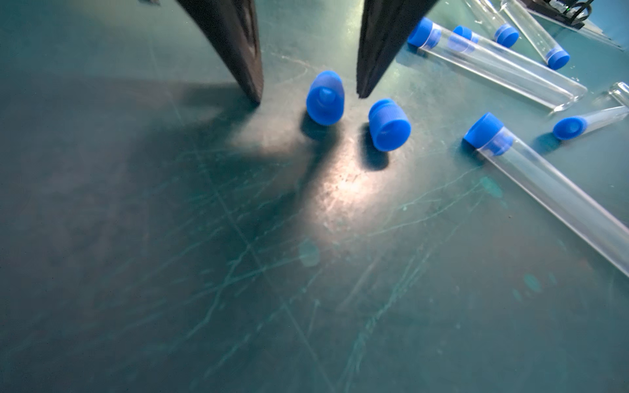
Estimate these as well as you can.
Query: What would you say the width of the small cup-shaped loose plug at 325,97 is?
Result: 1.5cm
